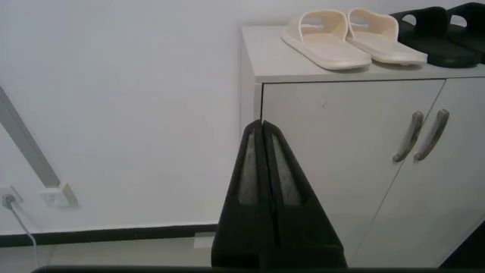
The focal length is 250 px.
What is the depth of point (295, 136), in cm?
38.5
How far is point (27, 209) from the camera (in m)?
0.859
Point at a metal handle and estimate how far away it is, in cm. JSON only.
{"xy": [443, 114], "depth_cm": 38.2}
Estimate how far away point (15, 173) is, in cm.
76.3
